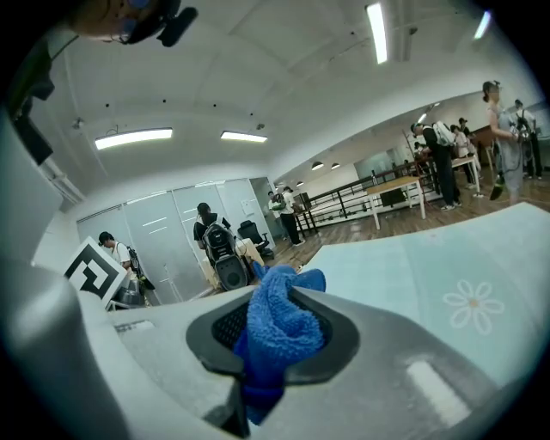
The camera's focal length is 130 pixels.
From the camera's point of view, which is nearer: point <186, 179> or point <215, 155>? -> point <186, 179>
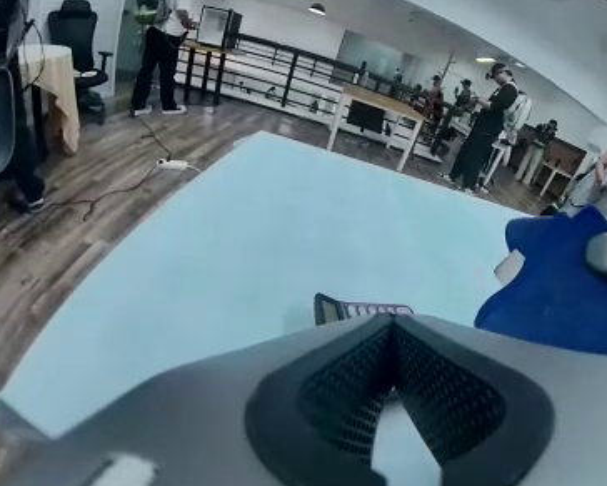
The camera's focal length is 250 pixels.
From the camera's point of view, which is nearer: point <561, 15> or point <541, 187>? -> point <561, 15>
